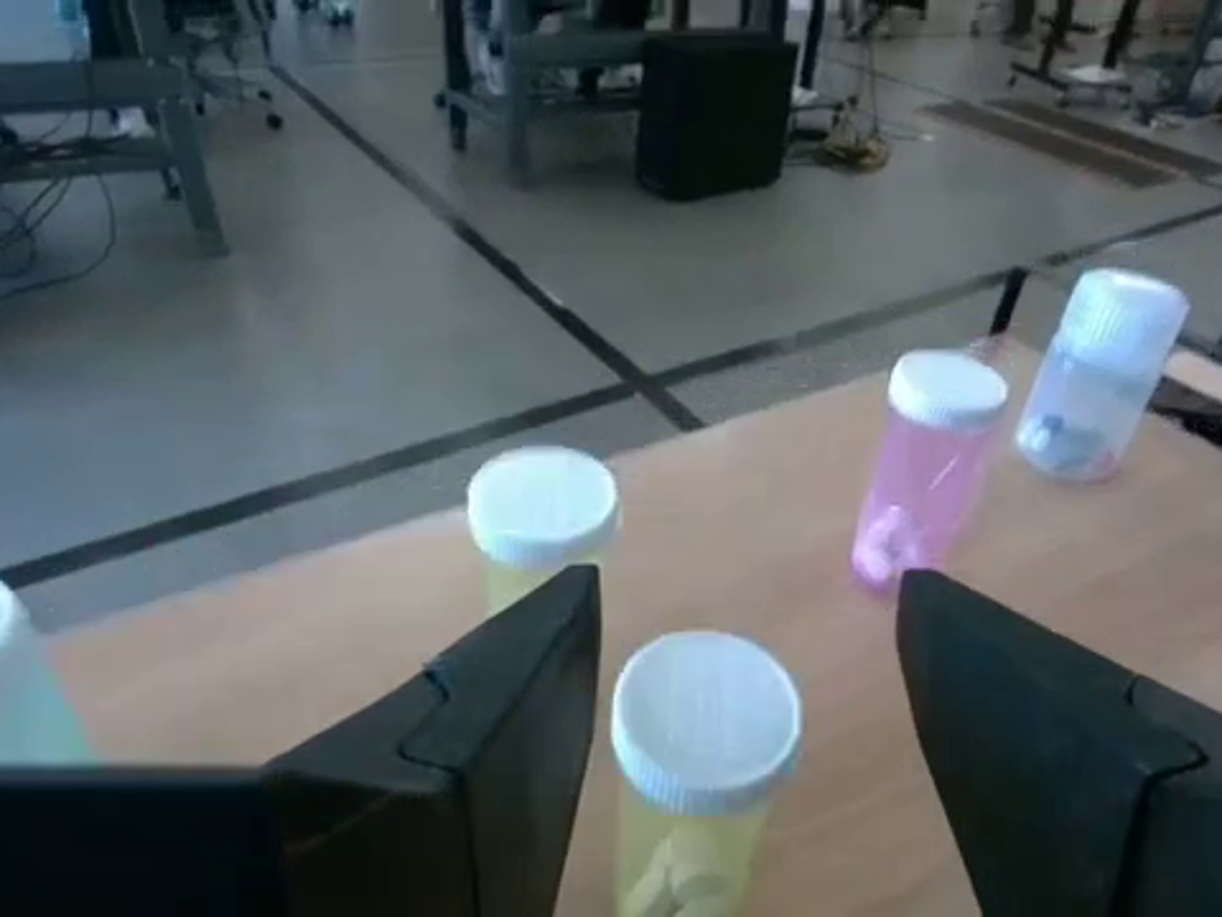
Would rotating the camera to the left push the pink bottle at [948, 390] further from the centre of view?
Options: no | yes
yes
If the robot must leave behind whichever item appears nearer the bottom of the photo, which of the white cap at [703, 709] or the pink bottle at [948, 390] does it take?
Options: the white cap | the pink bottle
the pink bottle
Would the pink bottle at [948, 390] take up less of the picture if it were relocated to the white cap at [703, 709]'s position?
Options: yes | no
no
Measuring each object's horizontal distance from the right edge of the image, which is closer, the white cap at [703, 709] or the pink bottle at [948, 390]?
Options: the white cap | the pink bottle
the pink bottle
